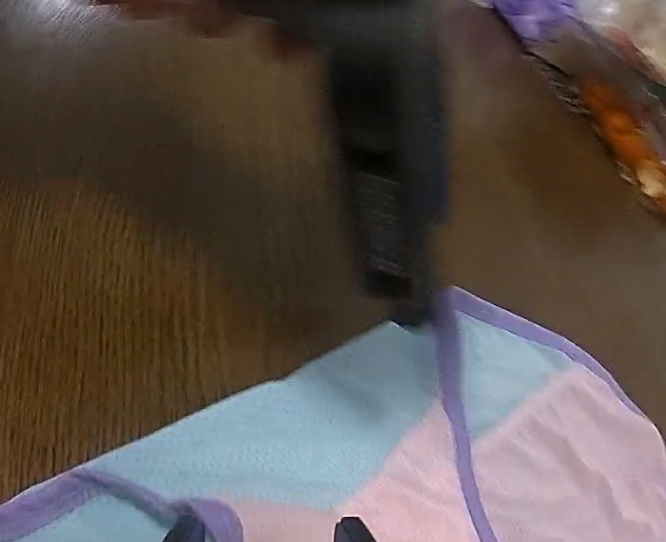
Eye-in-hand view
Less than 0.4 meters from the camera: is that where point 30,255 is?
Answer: Yes
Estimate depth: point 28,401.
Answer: ~0.186 meters
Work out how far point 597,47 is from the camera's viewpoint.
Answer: ~0.650 meters
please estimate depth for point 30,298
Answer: ~0.206 meters
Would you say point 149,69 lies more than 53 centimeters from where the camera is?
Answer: No
